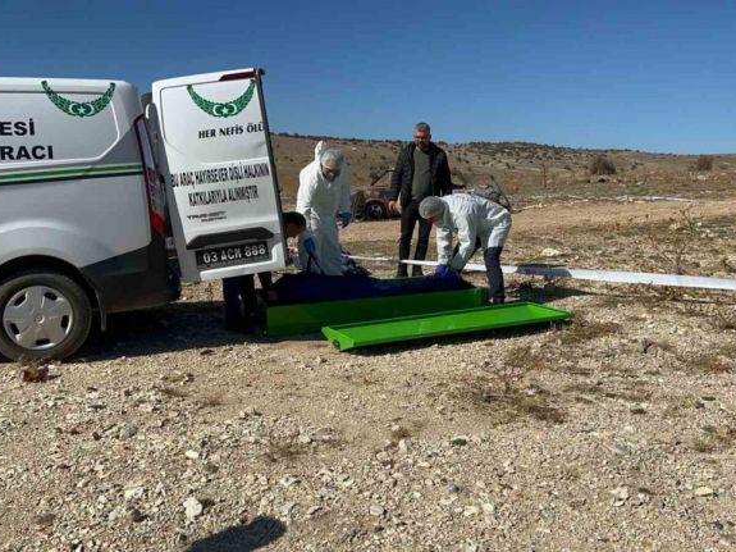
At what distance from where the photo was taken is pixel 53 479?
3805 mm

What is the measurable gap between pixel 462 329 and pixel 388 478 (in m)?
2.63

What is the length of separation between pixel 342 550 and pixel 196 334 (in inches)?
154

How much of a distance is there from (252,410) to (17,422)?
4.62ft

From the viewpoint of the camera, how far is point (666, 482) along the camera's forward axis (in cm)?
373

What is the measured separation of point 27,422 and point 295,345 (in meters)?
2.34

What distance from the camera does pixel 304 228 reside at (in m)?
7.07

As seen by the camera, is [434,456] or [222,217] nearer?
[434,456]

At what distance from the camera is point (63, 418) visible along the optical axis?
15.1 feet

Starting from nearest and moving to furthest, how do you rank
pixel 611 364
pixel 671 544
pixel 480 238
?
pixel 671 544
pixel 611 364
pixel 480 238

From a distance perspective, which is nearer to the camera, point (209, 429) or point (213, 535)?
point (213, 535)

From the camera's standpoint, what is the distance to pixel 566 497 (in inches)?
141

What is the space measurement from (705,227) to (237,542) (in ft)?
41.0

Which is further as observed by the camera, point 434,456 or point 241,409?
point 241,409

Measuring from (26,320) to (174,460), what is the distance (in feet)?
7.59

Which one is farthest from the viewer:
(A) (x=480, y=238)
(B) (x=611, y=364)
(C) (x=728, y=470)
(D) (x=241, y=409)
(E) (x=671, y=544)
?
(A) (x=480, y=238)

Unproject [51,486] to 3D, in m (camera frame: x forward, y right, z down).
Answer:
(3.74, -1.58, 1.05)

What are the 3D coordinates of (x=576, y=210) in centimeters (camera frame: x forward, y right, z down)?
(1825, 512, -160)

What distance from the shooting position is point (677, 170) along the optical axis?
127 ft

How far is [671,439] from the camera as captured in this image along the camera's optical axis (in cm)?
423

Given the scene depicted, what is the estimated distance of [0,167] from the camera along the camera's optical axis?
17.7 feet

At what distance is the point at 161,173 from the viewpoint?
6.04 m

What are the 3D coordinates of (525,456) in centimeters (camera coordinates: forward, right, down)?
(403, 85, 98)
